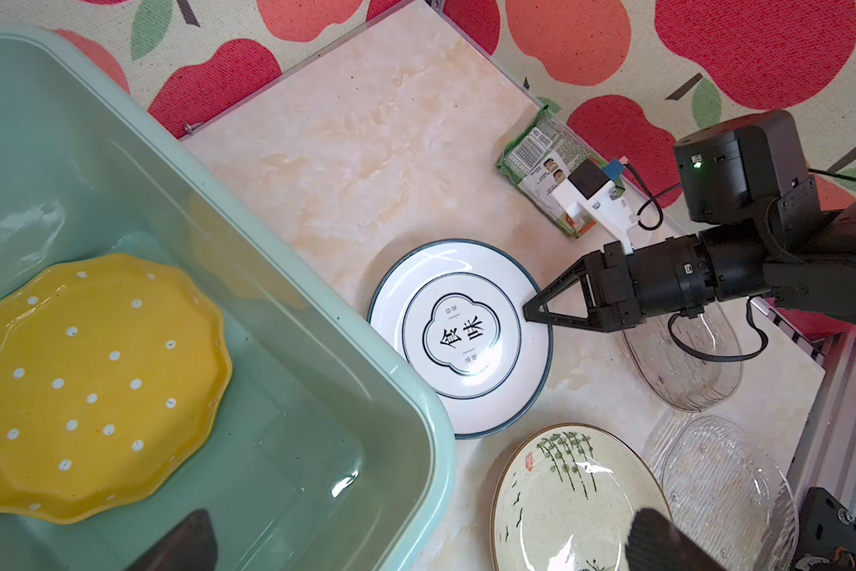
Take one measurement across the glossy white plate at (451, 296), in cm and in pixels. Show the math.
True size ≈ 17.9 cm
Opposite edges: (413, 251), (530, 404)
Size in pixels = √((530 - 413)² + (404 - 251)²) = 193 px
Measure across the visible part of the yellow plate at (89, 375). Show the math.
True size ≈ 19.1 cm
Opposite edges: (1, 300), (167, 477)
Size in pixels = √((167 - 1)² + (477 - 300)²) = 243 px
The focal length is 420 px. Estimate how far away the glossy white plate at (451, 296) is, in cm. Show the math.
Depth = focal length × true size / size in pixels = 420 × 17.9 / 193 = 39.0 cm
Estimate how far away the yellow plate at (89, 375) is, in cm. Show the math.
Depth = focal length × true size / size in pixels = 420 × 19.1 / 243 = 33.0 cm
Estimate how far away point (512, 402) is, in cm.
40.0
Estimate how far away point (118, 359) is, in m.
0.35
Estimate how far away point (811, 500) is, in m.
0.45
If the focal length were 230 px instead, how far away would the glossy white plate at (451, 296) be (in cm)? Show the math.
Depth = focal length × true size / size in pixels = 230 × 17.9 / 193 = 21.3 cm
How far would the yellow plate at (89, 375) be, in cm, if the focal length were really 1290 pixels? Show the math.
Depth = focal length × true size / size in pixels = 1290 × 19.1 / 243 = 101.4 cm
